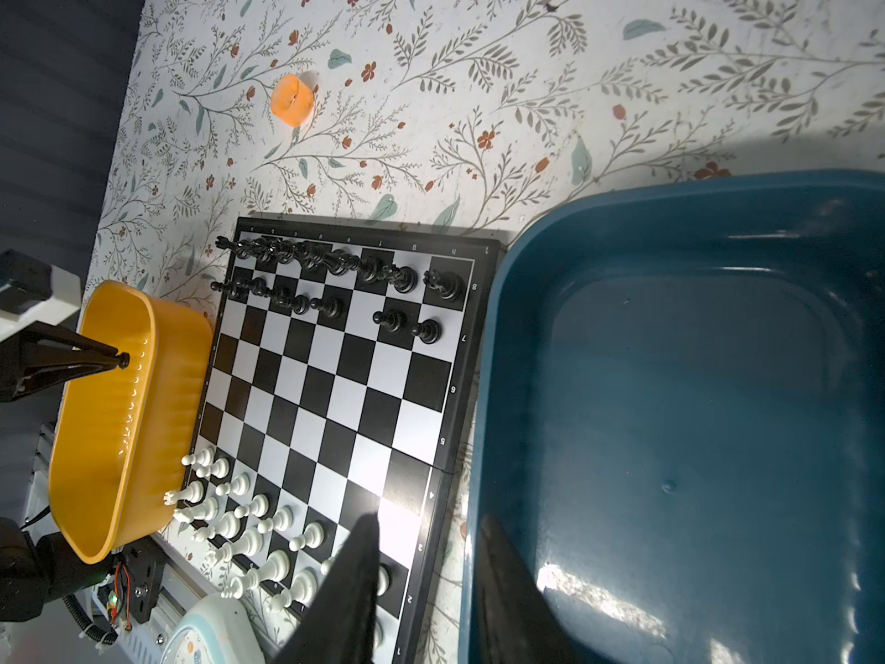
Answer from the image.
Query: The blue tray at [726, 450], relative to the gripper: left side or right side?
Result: Should be right.
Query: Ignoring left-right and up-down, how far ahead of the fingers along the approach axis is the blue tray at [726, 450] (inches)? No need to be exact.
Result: I'd say 3 in.
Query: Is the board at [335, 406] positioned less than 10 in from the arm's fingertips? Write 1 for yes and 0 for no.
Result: 1
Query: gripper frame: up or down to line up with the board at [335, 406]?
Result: It's down in the gripper's frame.
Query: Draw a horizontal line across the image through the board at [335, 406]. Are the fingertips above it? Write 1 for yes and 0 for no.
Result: 0.
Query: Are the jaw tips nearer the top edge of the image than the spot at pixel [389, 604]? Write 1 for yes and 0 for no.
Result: 1.
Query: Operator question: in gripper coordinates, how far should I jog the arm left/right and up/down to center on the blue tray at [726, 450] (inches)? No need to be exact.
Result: Go 6 in right and 2 in down.
